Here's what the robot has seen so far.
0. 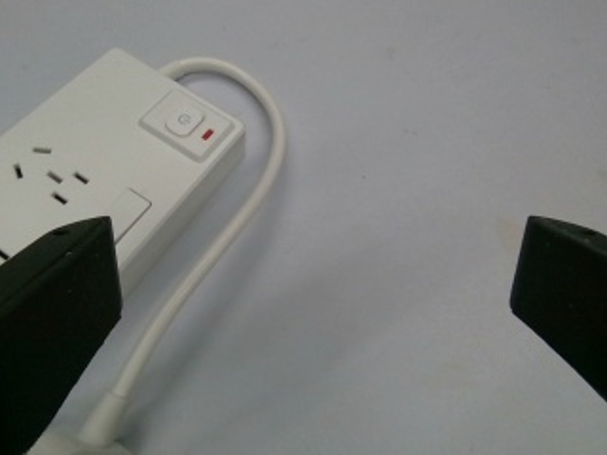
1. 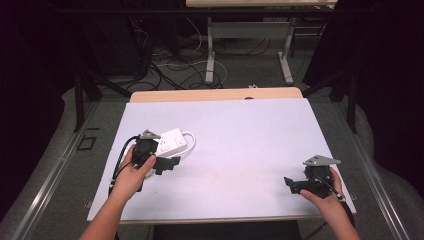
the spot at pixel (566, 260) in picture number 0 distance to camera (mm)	82
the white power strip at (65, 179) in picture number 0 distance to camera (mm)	177
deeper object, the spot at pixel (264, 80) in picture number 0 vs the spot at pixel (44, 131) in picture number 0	spot at pixel (264, 80) in picture number 0
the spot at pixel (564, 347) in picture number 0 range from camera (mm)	84
